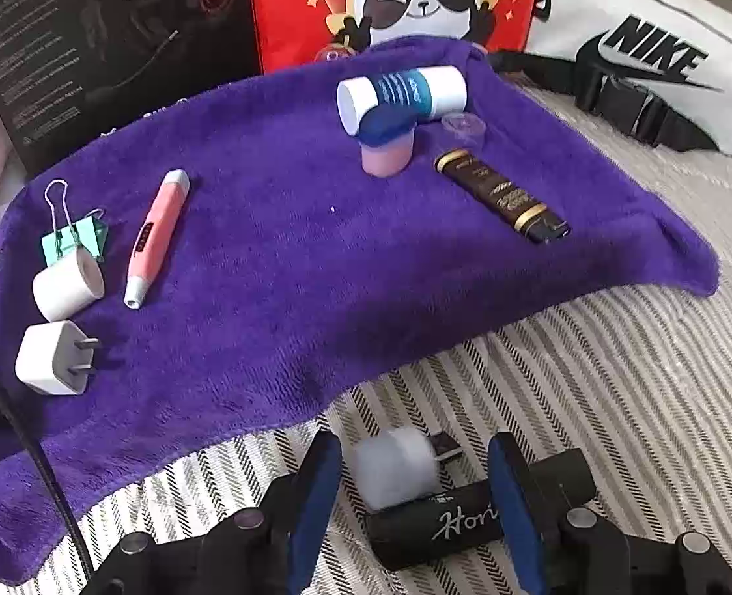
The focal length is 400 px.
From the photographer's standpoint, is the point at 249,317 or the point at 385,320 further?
the point at 249,317

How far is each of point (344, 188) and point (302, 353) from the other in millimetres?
116

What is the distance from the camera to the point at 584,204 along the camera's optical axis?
0.182m

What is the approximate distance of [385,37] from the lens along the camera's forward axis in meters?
0.253

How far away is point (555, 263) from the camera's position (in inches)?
5.21

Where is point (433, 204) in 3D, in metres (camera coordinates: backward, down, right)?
(-0.194, -0.047, 0.033)

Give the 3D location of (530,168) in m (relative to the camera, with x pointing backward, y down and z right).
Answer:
(-0.211, -0.078, 0.093)

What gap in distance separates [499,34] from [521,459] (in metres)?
0.341

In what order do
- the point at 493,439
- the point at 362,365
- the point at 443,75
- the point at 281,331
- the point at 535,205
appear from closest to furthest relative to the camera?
the point at 493,439 → the point at 362,365 → the point at 281,331 → the point at 535,205 → the point at 443,75

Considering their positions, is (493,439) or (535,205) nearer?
(493,439)

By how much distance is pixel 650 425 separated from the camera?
0.415 ft

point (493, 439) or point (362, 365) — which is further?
point (362, 365)

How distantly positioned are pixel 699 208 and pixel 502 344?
0.210m

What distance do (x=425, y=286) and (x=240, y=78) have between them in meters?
0.247

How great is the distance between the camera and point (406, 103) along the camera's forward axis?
216mm

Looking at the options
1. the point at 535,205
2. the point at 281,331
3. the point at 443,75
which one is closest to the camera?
the point at 281,331

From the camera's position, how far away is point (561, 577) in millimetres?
53

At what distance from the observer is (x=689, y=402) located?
0.424 ft

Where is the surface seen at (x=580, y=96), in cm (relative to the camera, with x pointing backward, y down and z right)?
(-26.9, -17.5, 17.1)

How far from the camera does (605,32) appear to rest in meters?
0.245

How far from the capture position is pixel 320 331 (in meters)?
0.115

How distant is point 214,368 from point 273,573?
0.098 meters

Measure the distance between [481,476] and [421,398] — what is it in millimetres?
36
